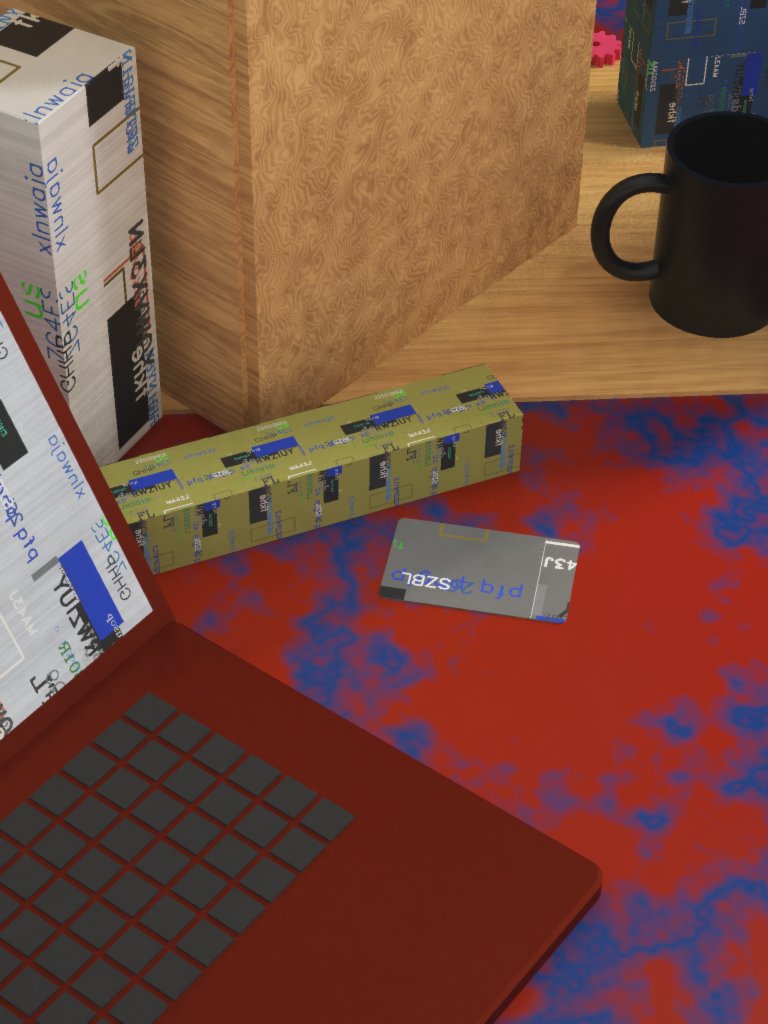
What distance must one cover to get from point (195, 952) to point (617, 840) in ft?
0.592

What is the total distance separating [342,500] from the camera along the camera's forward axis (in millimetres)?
1019

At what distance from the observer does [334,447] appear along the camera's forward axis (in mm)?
1011

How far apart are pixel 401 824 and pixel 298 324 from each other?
0.890 ft

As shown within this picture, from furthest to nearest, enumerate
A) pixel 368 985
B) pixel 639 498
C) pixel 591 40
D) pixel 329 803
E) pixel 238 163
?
pixel 591 40
pixel 639 498
pixel 238 163
pixel 329 803
pixel 368 985

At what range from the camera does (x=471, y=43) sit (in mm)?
1039

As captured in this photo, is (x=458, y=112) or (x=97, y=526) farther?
(x=458, y=112)

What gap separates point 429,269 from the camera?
3.627ft

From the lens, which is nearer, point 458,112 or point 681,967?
point 681,967

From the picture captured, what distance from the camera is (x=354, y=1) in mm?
954

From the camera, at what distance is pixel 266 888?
2.804 feet

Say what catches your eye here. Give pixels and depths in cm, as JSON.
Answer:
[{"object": "box", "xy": [317, 467], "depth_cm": 100.1}, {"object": "mug", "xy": [702, 226], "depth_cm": 108.8}]

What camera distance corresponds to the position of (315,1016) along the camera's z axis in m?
0.813

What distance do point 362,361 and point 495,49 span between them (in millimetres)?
167

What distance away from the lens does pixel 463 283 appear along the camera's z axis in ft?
3.732

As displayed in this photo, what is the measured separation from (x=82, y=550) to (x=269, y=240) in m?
0.170

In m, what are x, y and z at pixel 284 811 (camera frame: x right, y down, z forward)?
(-0.040, 0.121, 0.883)

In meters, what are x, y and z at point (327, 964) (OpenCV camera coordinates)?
(-0.021, 0.172, 0.830)
